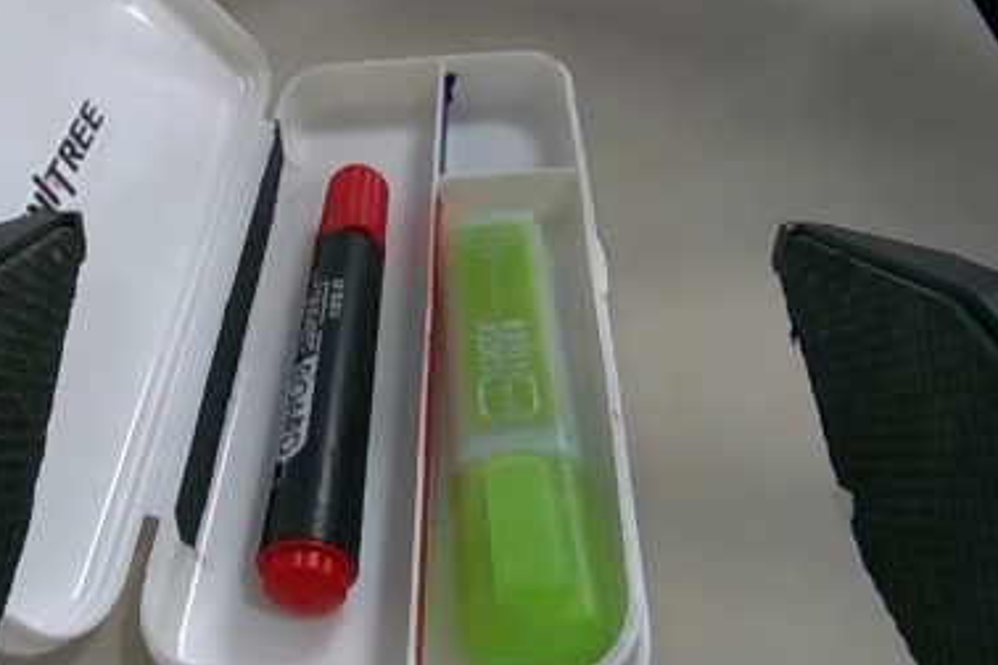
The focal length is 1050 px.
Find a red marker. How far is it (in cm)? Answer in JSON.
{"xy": [307, 550], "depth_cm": 19.4}
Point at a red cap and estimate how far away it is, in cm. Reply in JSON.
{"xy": [355, 207], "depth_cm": 27.1}
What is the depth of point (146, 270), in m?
0.261
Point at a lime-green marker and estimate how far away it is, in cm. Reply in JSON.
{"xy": [537, 579], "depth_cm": 18.4}
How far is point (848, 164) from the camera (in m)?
0.279
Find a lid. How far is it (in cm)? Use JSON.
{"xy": [80, 122], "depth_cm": 26.6}
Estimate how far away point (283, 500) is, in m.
0.203
